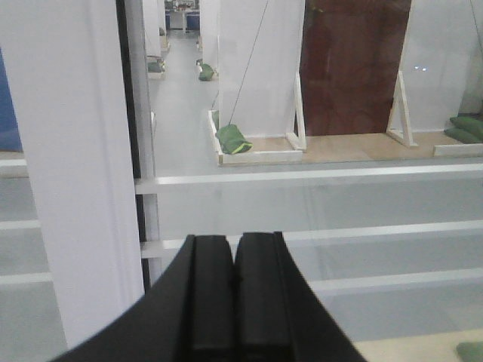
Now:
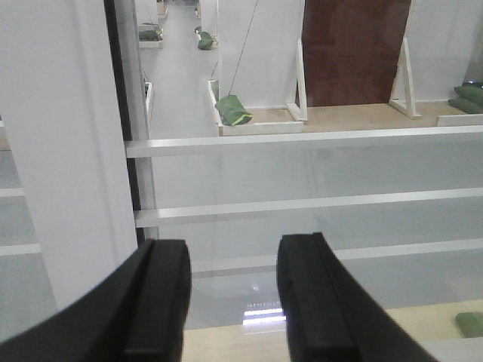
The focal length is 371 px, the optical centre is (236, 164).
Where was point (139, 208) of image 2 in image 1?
[145, 240]
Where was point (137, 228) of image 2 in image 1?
[143, 259]
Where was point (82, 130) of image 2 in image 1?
[92, 165]
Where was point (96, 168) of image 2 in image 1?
[104, 200]
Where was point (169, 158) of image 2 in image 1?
[174, 191]
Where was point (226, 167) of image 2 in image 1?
[228, 198]
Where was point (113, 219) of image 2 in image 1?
[119, 249]
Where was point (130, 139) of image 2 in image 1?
[137, 172]
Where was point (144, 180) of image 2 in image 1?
[149, 211]
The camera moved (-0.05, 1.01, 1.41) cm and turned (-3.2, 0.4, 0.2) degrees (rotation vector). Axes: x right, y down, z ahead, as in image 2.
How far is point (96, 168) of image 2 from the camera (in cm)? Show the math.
In image 1: (104, 200)
Lens distortion: small
With the camera's turn undone = (104, 200) rotated by (3.2, -0.4, -0.2) degrees = (102, 180)
Parallax in y = 180 - 168 = 12 px
Pixels from centre = 180 - 164 = 16 px
Depth = (focal length * move down - pixels from centre * move ahead) / parallax = (371 * 1.01 - 16 * 1.41) / 12 = (374.71 - 22.56) / 12 = 352.15 / 12 = 29.3 cm
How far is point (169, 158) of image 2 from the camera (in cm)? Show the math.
In image 1: (174, 191)
Lens distortion: small
With the camera's turn undone = (174, 191) rotated by (3.2, -0.4, -0.2) degrees = (172, 170)
Parallax in y = 170 - 158 = 12 px
Pixels from centre = 170 - 164 = 6 px
Depth = (focal length * move down - pixels from centre * move ahead) / parallax = (371 * 1.01 - 6 * 1.41) / 12 = (374.71 - 8.46) / 12 = 366.25 / 12 = 30.5 cm
